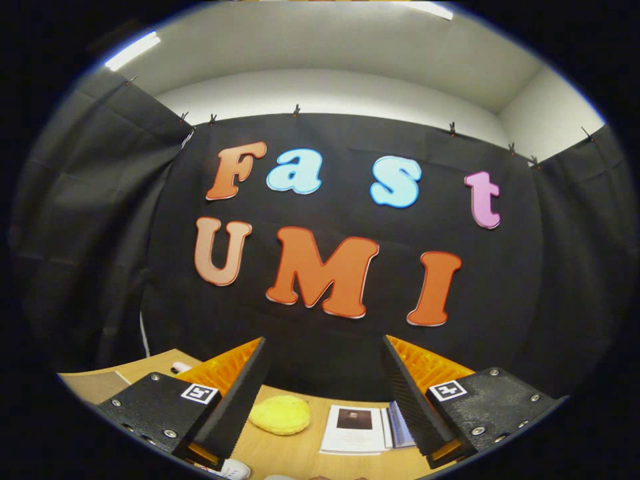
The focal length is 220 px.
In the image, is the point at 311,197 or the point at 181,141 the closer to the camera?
the point at 311,197

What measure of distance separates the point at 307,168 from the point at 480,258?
88.5cm

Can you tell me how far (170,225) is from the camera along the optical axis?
3.362 ft

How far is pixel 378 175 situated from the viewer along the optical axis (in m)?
0.89

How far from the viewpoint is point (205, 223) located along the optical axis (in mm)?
989

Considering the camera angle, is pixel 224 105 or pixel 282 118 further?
pixel 224 105

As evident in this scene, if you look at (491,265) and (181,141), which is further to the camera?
(181,141)

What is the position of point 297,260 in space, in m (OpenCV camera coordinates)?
(-0.090, 0.091, 0.848)

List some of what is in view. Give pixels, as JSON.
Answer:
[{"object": "wooden table", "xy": [293, 453]}, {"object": "white booklet", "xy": [356, 431]}]

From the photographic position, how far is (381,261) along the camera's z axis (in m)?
0.79

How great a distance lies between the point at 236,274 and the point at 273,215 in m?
0.33

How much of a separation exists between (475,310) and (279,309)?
796 mm

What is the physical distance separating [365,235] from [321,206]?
227 millimetres

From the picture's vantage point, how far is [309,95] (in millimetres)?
1157

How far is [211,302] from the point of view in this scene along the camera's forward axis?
0.88 m

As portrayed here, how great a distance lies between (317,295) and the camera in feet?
2.62

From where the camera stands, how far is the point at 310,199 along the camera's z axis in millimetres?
913

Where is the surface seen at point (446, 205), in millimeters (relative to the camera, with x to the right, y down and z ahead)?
(534, -176, 810)
